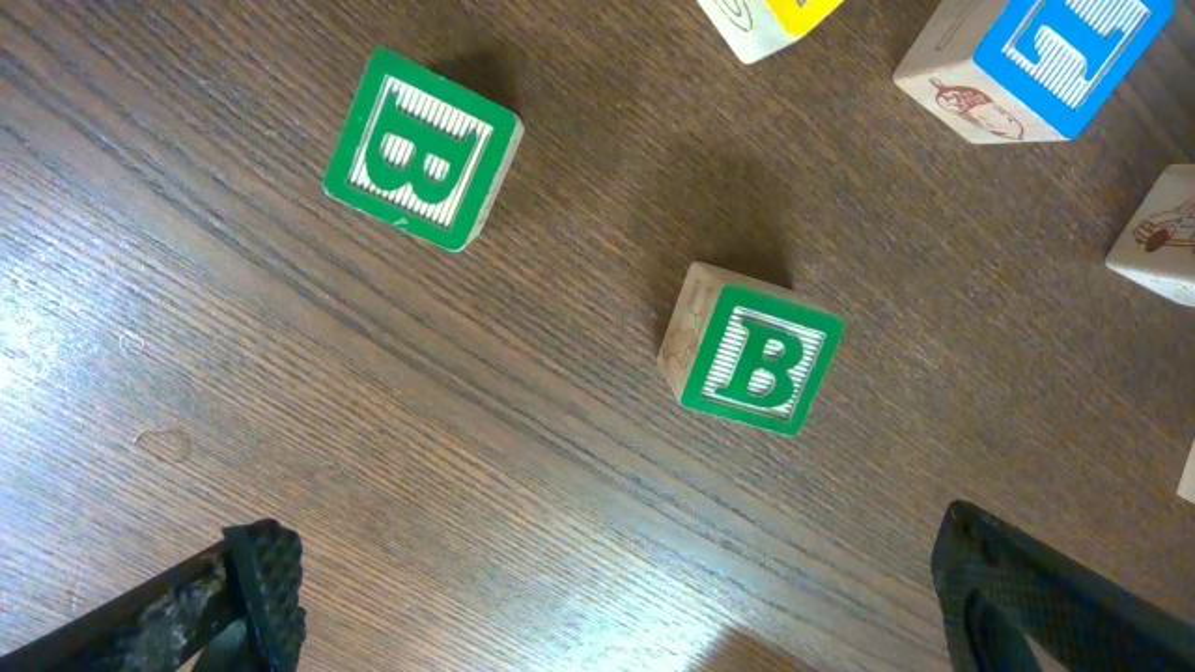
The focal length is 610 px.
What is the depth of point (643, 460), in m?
0.174
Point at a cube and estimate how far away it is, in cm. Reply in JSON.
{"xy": [1014, 68], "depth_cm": 12.2}
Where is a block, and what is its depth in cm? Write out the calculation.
Location: (430, 139)
Endpoints: (347, 119), (499, 187)
Apparent size = √((499 − 347)² + (187 − 119)²) = 167 px
True size ≈ 3.2 cm
Distance from the camera = focal length × true size / apparent size = 610 × 3.2 / 167 = 11.7 cm
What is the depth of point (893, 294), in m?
0.165
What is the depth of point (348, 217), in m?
0.150
